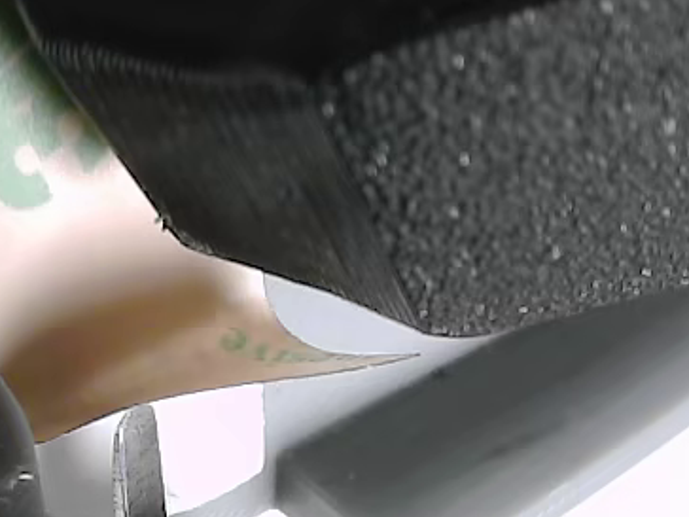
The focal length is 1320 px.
Pixel (489, 290): more than 20 cm from the lens or not? Answer yes or no.
Answer:
no
Find out if pixel (148, 303) is farther than 8 cm from the camera
Answer yes or no.
Answer:
yes
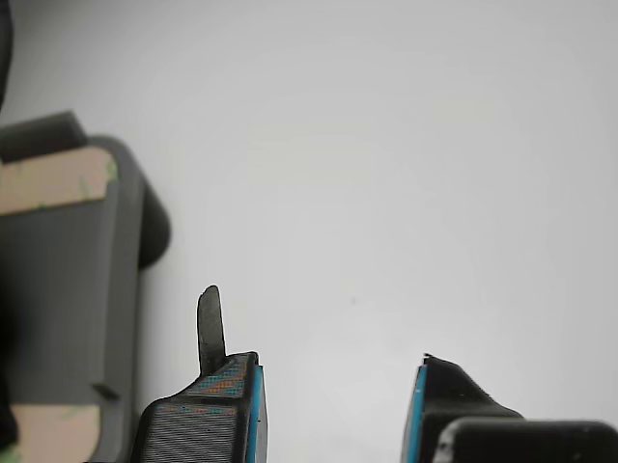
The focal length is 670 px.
Pixel (167, 205): more than 26 cm from the lens or not? Answer yes or no.
Answer:
yes
Find out if pixel (549, 32) is farther than 26 cm from the camera
Answer yes or no.
Answer:
yes
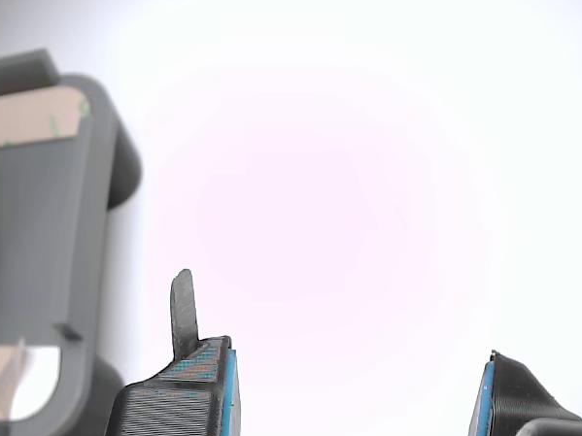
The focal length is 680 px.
Pixel (348, 40): more than 88 cm from the lens or not? Answer yes or no.
Answer:
no
Find out if pixel (412, 241) is farther than 16 cm from the camera
Answer yes or no.
Answer:
yes
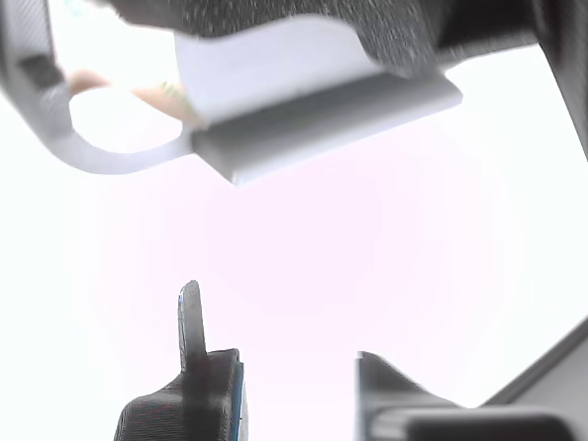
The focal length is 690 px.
Pixel (221, 119): more than 40 cm from the lens or not? Answer yes or no.
Answer:
no
Find out if pixel (41, 60) is farther than 30 cm from the camera
Answer yes or no.
Answer:
no
